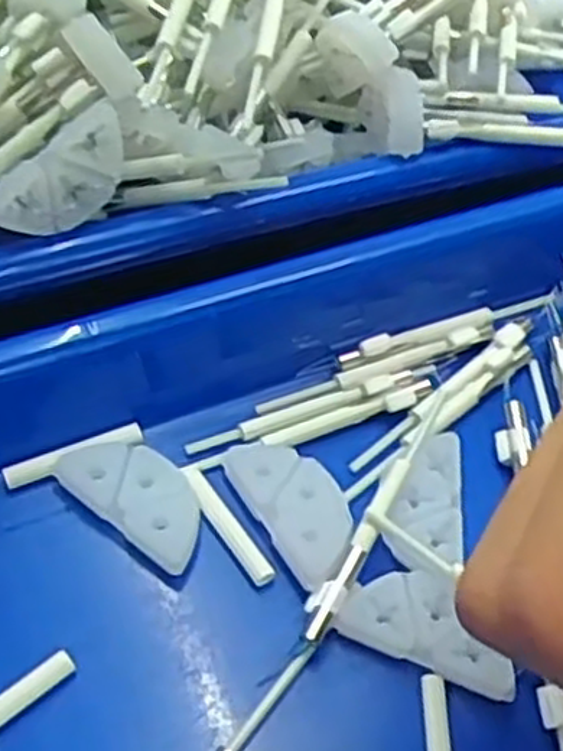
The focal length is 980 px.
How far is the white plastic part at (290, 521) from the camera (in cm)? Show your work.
Edge pixels: (239, 445), (330, 578)
Actual size ~ 3.7 cm
Size in pixels = sqrt((330 - 239)**2 + (578 - 445)**2) = 161 px
Distance from the camera = focal length * actual size / size in pixels = 980 * 3.7 / 161 = 22.5 cm
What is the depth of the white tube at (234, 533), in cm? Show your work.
Edge pixels: (183, 468), (269, 583)
Actual size ~ 3.4 cm
Size in pixels = sqrt((269 - 183)**2 + (583 - 468)**2) = 144 px
Distance from the camera = focal length * actual size / size in pixels = 980 * 3.4 / 144 = 23.1 cm
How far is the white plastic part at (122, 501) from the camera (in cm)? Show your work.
Edge pixels: (60, 457), (189, 564)
Actual size ~ 3.9 cm
Size in pixels = sqrt((189 - 60)**2 + (564 - 457)**2) = 168 px
Distance from the camera = focal length * actual size / size in pixels = 980 * 3.9 / 168 = 22.8 cm
